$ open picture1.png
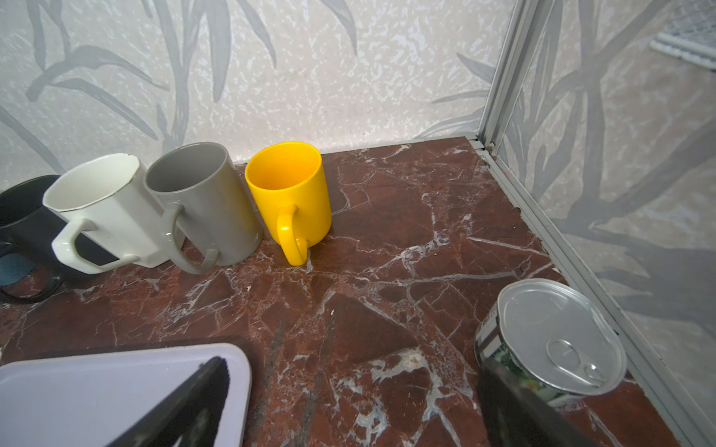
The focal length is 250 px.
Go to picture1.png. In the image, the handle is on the left.
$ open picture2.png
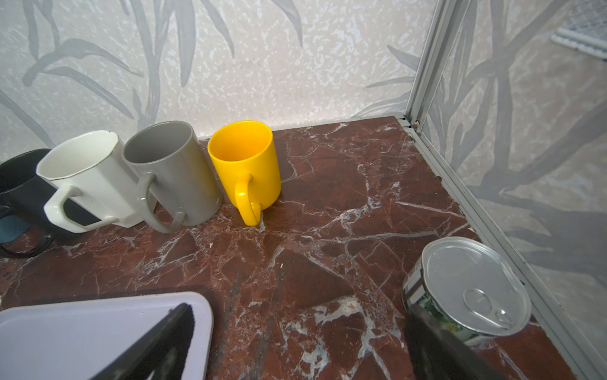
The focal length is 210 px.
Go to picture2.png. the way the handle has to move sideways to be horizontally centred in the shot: right.
